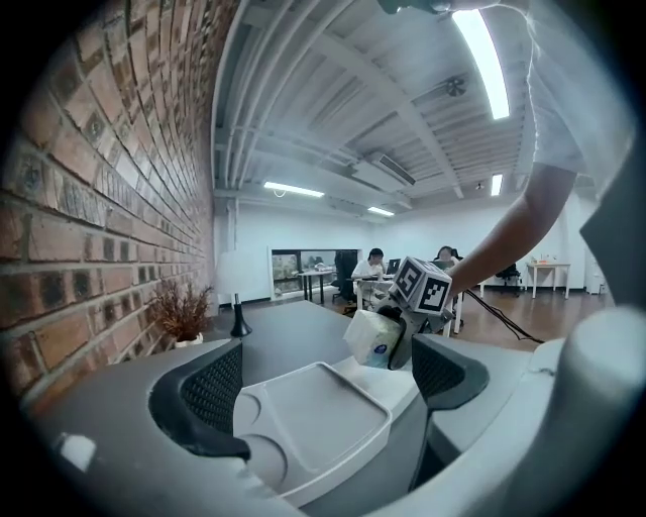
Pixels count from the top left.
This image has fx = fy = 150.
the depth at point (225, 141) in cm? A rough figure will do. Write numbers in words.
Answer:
One hundred sixty centimetres
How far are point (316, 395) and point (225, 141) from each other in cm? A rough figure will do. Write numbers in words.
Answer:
Two hundred seventy-three centimetres
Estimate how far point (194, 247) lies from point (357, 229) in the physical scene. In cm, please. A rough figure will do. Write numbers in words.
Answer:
Four hundred seventy-two centimetres
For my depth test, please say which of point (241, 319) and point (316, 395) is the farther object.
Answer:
Point (241, 319)
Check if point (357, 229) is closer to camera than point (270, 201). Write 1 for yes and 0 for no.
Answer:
0
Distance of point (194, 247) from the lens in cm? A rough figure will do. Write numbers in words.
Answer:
One hundred four centimetres
